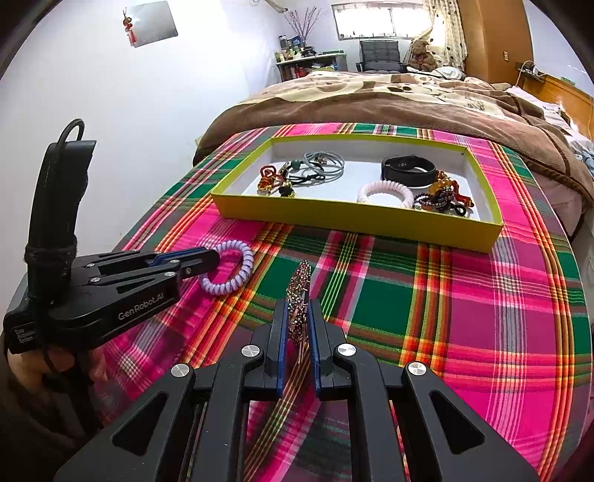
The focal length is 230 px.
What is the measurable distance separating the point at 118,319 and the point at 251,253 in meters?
0.126

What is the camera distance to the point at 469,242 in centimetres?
14.6

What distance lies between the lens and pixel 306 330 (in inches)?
4.58

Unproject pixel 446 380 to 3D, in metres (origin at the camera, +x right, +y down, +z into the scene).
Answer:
(0.091, 0.079, 0.098)

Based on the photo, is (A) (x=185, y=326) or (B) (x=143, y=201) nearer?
(A) (x=185, y=326)

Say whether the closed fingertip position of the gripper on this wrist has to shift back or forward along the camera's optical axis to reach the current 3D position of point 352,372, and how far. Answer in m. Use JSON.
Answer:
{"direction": "back", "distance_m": 0.063}

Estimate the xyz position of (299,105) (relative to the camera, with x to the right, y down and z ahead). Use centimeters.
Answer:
(1.5, -54.2, 73.7)

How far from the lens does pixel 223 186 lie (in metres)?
0.248

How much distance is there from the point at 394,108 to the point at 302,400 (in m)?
0.806

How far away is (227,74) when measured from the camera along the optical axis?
1.507 metres

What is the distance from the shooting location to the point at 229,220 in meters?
0.248

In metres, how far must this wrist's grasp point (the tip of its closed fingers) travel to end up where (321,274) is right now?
0.052

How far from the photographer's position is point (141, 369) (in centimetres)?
14.0

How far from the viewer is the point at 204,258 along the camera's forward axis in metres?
0.180

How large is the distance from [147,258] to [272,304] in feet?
0.377

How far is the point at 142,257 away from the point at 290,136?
255 millimetres

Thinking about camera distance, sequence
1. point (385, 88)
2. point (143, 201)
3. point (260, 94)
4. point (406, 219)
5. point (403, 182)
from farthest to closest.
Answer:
point (143, 201)
point (260, 94)
point (385, 88)
point (403, 182)
point (406, 219)

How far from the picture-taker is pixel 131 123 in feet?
3.168

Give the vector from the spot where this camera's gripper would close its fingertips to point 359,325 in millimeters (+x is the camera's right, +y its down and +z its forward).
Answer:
(41, 13, 10)

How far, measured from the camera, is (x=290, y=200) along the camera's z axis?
7.58 inches

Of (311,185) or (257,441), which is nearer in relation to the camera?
(257,441)

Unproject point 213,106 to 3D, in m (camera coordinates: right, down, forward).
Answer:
(-0.661, -1.159, 1.509)

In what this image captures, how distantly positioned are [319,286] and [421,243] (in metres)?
0.093

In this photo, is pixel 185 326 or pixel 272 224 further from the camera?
pixel 272 224

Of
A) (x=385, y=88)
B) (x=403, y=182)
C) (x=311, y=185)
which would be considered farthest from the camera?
(x=385, y=88)

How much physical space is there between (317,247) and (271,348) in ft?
0.400

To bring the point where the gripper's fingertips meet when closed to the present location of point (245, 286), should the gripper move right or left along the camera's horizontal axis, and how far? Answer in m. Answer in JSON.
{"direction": "left", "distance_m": 0.041}
